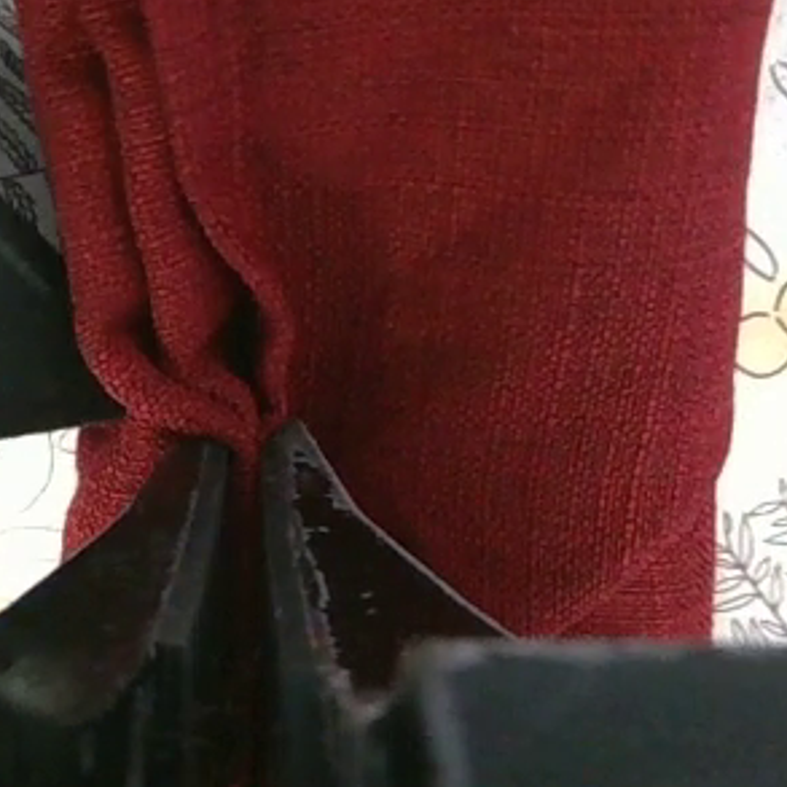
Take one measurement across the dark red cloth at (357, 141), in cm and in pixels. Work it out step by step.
Actual span ≈ 8.1 cm
Opposite edges: (47, 141), (748, 141)
Span in the image = 748 - 47 = 701 px
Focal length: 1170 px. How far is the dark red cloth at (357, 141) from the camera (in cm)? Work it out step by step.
Depth = focal length × actual span / span in the image = 1170 × 8.1 / 701 = 13.5 cm
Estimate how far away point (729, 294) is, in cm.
13.9
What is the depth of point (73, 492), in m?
0.159
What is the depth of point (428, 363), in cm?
14.3
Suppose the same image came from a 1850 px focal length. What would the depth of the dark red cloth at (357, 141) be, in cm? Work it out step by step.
Depth = focal length × actual span / span in the image = 1850 × 8.1 / 701 = 21.4 cm
